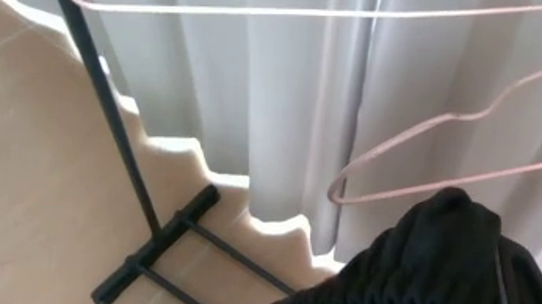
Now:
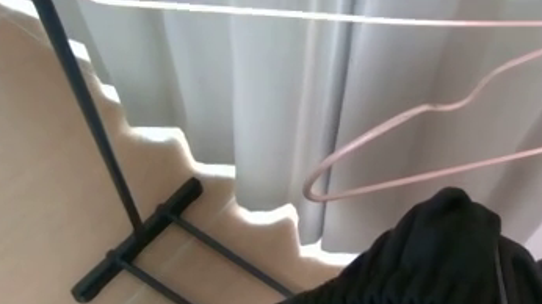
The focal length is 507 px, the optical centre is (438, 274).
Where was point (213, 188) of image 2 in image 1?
[229, 197]
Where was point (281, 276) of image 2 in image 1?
[294, 283]
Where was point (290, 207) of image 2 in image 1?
[302, 218]
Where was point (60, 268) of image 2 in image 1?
[81, 272]
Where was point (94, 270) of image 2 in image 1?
[114, 275]
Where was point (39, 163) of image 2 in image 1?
[62, 170]
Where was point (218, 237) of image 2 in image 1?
[234, 243]
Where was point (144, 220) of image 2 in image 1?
[163, 225]
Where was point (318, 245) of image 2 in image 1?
[331, 255]
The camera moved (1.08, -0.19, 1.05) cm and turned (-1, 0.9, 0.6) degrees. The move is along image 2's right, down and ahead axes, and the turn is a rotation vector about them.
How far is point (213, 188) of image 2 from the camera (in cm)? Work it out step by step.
Match in image 1: (229, 197)
Lens distortion: small
Corrected for the turn = (229, 197) rotated by (1, -0.9, -0.6) degrees = (218, 190)
Shift in x = 218 - 213 = 5 px, too small to triangulate
Depth by eye ~ 133.4 cm
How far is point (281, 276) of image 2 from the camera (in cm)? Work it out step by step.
Match in image 1: (294, 283)
Lens distortion: small
Corrected for the turn = (294, 283) rotated by (1, -0.9, -0.6) degrees = (285, 276)
Shift in x = 285 - 281 = 4 px, too small to triangulate
Depth by eye ~ 128.3 cm
